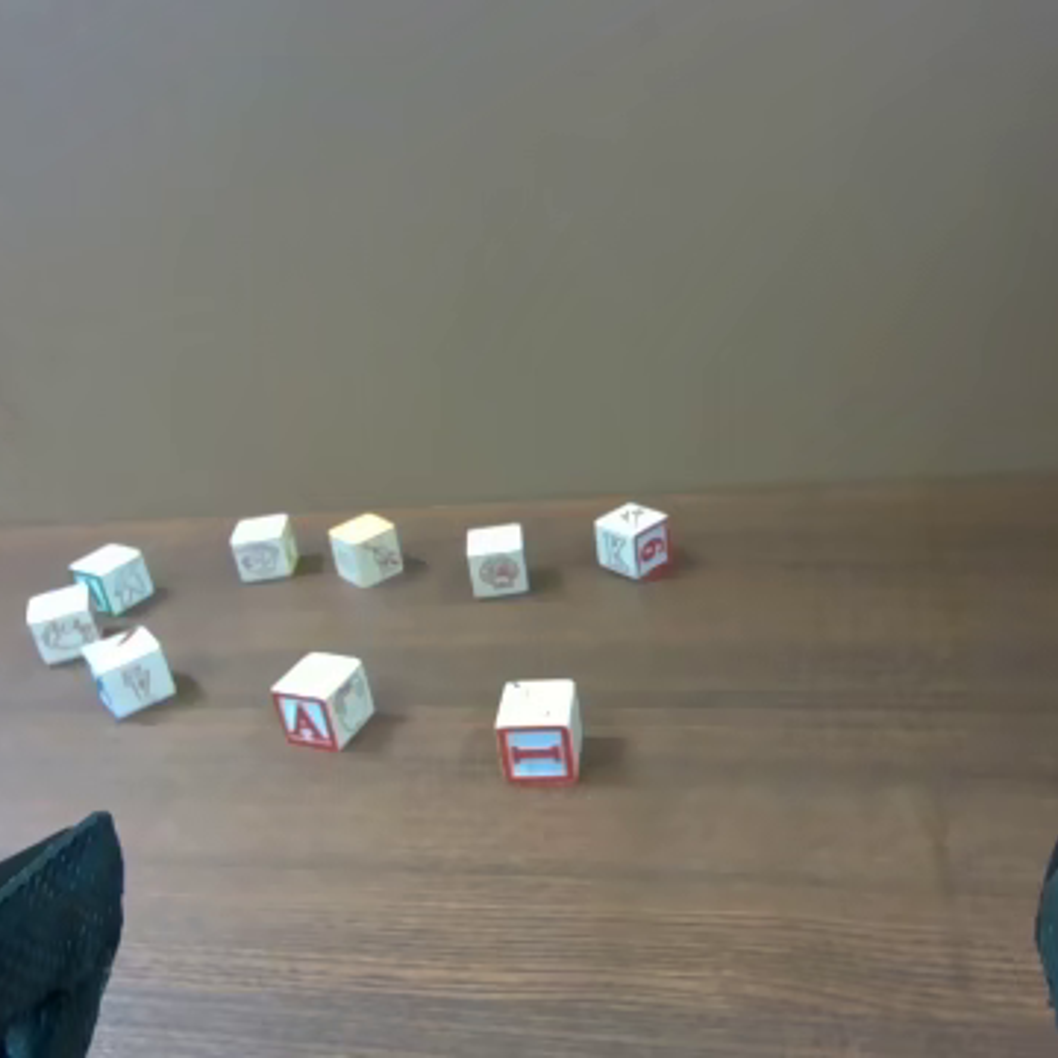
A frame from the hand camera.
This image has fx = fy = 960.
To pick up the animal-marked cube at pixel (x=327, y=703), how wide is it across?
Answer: 0.046 metres
